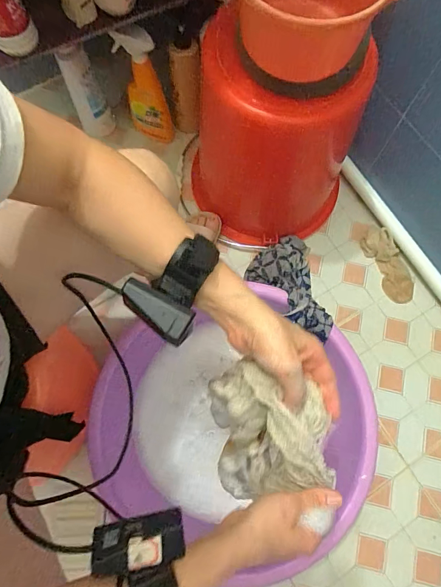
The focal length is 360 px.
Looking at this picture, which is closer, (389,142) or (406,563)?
(406,563)

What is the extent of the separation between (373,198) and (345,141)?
14.9 cm

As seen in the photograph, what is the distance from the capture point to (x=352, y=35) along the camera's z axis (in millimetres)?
429

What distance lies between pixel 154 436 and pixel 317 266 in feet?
1.68

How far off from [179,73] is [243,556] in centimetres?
85.8

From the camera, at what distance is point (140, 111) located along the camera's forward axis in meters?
0.83

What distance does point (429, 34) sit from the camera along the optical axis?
1.982ft

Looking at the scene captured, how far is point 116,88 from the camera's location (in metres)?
0.79

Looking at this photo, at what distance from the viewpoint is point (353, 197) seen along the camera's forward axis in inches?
35.03

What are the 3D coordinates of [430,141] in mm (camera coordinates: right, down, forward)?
(415, -300, 692)

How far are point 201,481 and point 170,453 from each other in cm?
7.5

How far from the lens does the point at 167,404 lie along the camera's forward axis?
28.39 inches

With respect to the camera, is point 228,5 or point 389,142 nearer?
point 228,5

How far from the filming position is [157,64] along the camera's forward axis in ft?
2.51

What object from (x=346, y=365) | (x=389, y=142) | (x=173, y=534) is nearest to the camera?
(x=173, y=534)

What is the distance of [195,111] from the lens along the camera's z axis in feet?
2.87

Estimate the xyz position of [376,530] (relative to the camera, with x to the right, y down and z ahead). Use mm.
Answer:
(301, 450, 686)

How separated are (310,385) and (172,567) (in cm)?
19.0

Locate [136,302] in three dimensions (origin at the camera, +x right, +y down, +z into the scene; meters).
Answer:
(-0.072, 0.007, 0.327)

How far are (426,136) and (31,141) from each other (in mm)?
716

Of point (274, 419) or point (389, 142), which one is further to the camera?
point (389, 142)

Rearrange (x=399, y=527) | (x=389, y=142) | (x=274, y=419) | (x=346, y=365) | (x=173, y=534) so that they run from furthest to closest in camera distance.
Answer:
(x=389, y=142) → (x=399, y=527) → (x=346, y=365) → (x=274, y=419) → (x=173, y=534)

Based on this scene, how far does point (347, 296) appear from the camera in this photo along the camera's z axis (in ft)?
2.69
